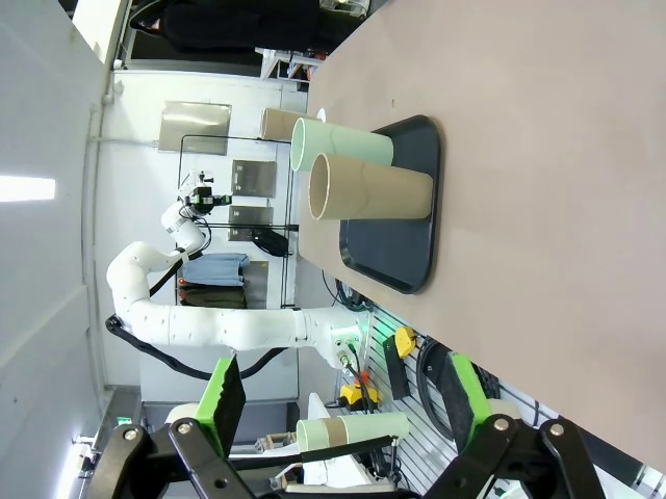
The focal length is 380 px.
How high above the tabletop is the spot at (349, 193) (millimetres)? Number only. 133
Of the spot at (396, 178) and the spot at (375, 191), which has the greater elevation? spot at (375, 191)
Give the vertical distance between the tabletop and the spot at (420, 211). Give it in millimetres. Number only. 23
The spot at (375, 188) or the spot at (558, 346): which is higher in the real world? spot at (375, 188)
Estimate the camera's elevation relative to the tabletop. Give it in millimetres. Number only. 297
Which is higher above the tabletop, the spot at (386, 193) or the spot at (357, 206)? spot at (357, 206)
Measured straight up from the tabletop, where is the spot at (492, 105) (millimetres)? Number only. 0
